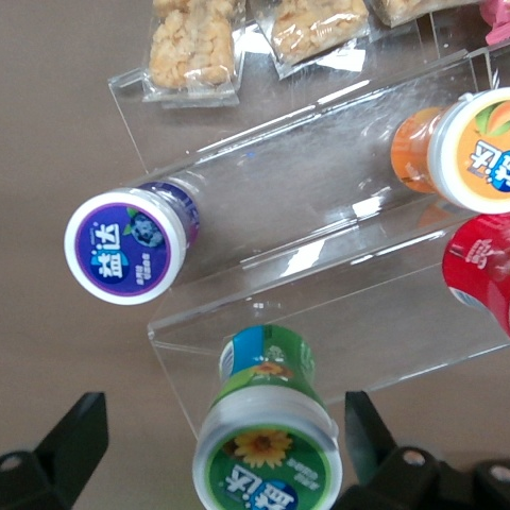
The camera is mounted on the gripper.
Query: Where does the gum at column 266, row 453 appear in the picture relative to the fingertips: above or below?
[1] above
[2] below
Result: 2
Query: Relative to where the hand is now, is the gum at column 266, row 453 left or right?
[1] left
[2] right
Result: 2
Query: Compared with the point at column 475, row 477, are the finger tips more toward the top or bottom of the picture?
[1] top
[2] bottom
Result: 1
